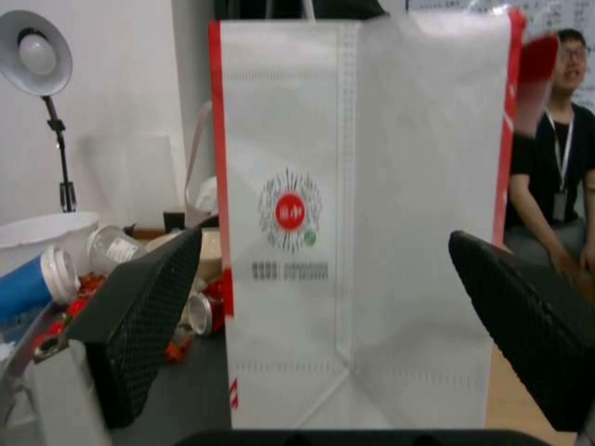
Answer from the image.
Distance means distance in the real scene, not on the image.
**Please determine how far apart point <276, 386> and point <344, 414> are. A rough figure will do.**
About 5 cm

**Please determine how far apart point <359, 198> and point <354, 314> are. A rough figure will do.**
About 6 cm

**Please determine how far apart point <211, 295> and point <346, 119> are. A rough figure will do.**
About 34 cm

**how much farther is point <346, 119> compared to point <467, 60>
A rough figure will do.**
About 3 cm

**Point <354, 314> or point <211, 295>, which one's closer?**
Point <354, 314>

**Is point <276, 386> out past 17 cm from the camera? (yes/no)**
Yes

